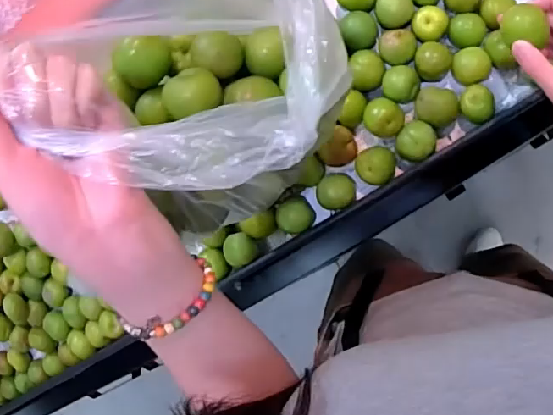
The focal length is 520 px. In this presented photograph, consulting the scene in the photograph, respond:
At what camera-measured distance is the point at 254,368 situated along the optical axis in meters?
0.326

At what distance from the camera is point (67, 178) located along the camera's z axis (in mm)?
229

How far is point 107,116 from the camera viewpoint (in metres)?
0.237

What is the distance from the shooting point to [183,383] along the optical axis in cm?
30.9

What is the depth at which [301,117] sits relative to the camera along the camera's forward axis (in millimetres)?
254

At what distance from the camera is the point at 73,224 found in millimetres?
225

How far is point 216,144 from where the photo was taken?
244mm

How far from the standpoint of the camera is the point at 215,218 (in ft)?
1.092

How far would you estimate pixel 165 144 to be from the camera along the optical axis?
0.788 feet
